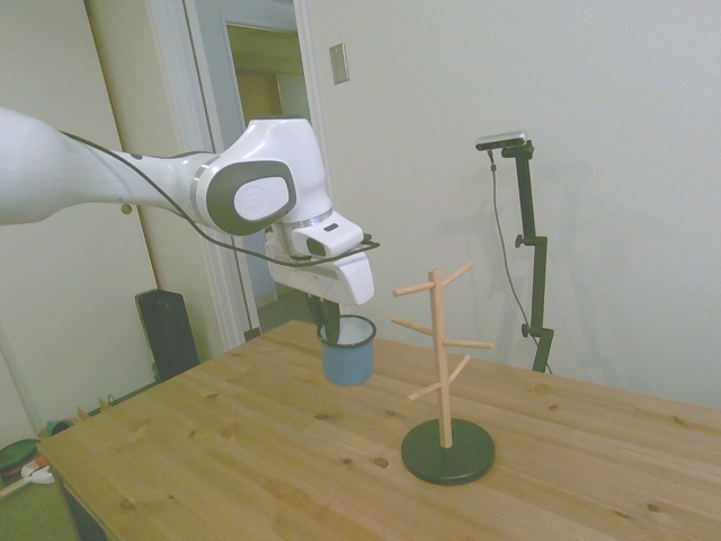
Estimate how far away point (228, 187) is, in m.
0.495
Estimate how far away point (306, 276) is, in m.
0.650
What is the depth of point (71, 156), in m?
0.432
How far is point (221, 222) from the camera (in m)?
0.511
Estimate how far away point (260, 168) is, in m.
0.513
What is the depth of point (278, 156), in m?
0.538
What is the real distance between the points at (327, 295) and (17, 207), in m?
0.364
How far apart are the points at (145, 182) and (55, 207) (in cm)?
13.8
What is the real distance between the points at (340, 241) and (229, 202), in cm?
14.5
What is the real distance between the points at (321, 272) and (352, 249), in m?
0.062
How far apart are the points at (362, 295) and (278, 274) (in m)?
0.175
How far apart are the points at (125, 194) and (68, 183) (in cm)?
10.9
